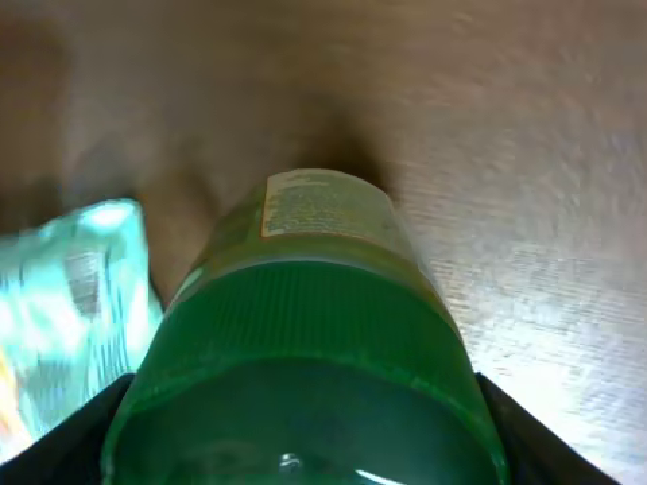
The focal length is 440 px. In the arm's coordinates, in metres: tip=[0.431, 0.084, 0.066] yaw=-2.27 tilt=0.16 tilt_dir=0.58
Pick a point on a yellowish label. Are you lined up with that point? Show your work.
Yellowish label: at (320, 208)
Spot straight below the gripper: (326, 262)
Offset right in the picture ≈ 0.003 m
Offset up in the picture ≈ 0.037 m
Picture right, in the arm's axes = (cos(yaw), sin(yaw)) = (cos(-2.27), sin(-2.27)) = (-0.644, -0.765)
Picture up, in the arm's axes = (-sin(yaw), cos(yaw)) = (0.765, -0.644)
Move = offset right × picture right + offset up × picture up = 0.003 × (-0.644, -0.765) + 0.037 × (0.765, -0.644) = (0.026, -0.026) m
Goal = tip + move = (0.431, 0.084) + (0.026, -0.026) = (0.457, 0.058) m
Length of the move = √(0.026² + (-0.026)²) = 0.037 m
Lined up (within 0.02 m)? 0.037 ≥ 0.02, so no
